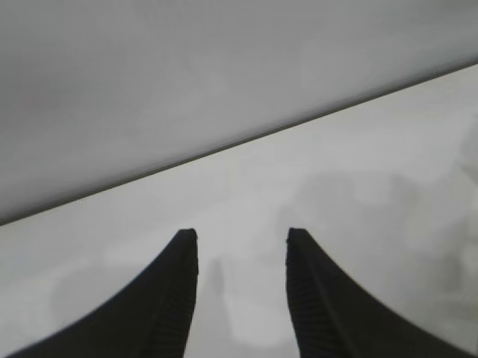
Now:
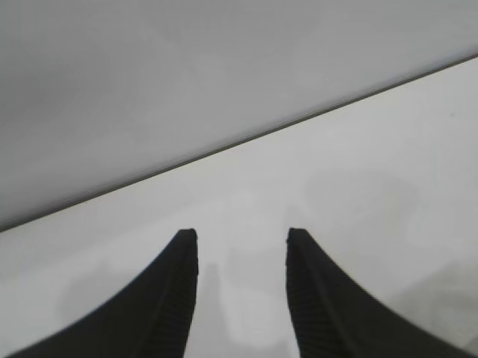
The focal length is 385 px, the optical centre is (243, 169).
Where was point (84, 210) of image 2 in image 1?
[80, 207]
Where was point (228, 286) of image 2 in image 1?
[227, 288]
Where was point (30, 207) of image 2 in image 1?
[26, 203]
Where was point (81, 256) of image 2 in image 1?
[76, 254]
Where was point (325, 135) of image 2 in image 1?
[330, 136]
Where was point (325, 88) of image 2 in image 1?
[331, 88]
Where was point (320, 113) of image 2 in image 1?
[325, 113]
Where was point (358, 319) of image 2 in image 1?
on the gripper
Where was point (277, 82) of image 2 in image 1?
[283, 80]
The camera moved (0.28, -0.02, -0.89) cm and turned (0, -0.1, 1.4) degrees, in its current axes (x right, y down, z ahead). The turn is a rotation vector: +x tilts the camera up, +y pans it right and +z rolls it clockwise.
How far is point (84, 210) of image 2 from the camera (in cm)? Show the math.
Match in image 1: (80, 207)
Lens distortion: small
Corrected for the turn = (80, 207) rotated by (0, 0.1, -1.4) degrees = (82, 211)
Shift in x = 82 - 84 = -2 px, too small to triangulate
Depth ≈ 30.5 cm
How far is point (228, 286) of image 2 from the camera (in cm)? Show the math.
Match in image 1: (227, 288)
Lens distortion: small
Corrected for the turn = (227, 288) rotated by (0, 0.1, -1.4) degrees = (231, 288)
Shift in x = 231 - 228 = 3 px, too small to triangulate
Depth ≈ 29.6 cm
